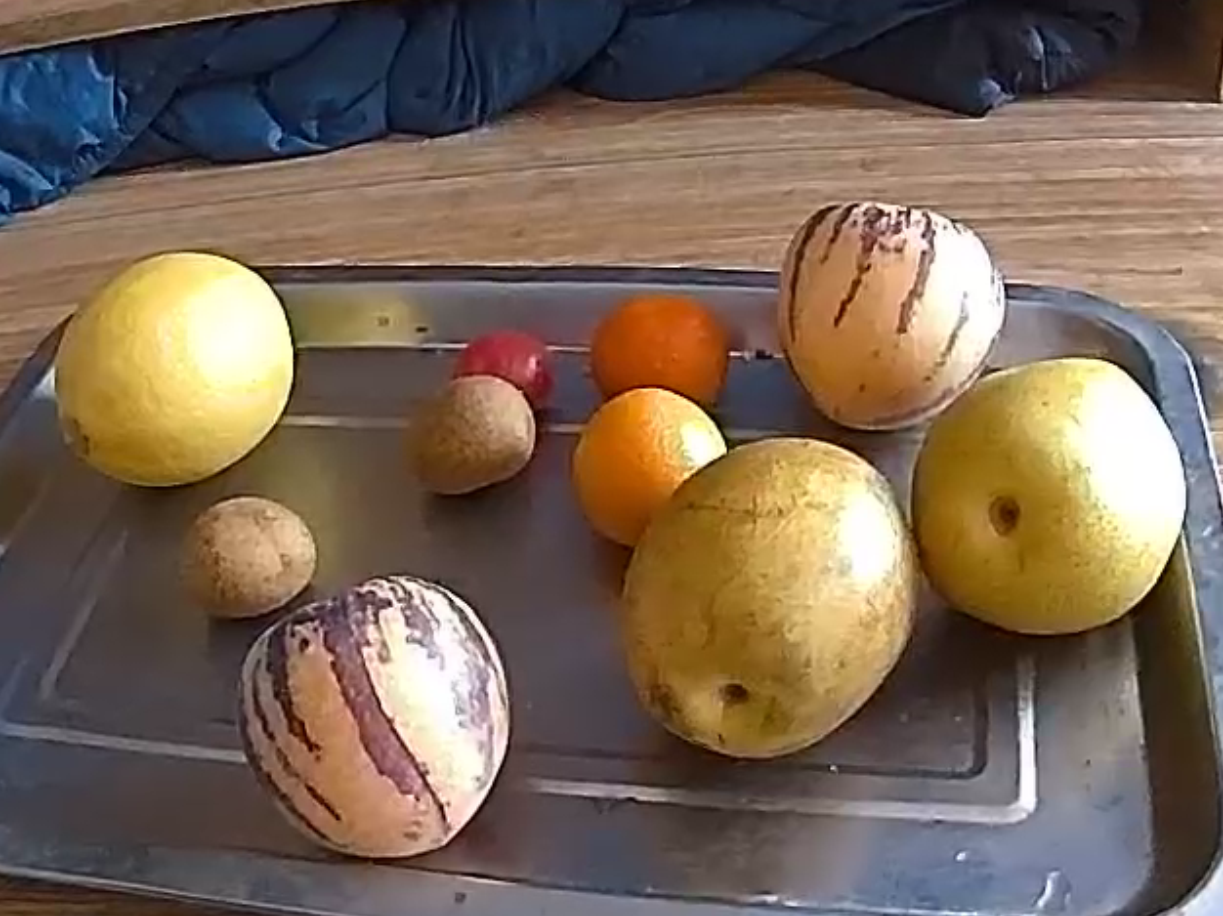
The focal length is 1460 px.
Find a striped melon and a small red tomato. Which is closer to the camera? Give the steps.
Striped melon: at (374, 704), depth ≈ 23.4 cm
Small red tomato: at (505, 352), depth ≈ 35.0 cm
Comparison: 23.4 < 35.0
Closer to the camera: striped melon
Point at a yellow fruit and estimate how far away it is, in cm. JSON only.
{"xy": [178, 352], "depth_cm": 32.5}
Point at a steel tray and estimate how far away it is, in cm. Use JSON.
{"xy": [16, 704], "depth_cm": 30.3}
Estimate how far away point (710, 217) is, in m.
0.43
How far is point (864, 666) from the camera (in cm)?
25.1
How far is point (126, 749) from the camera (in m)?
0.29
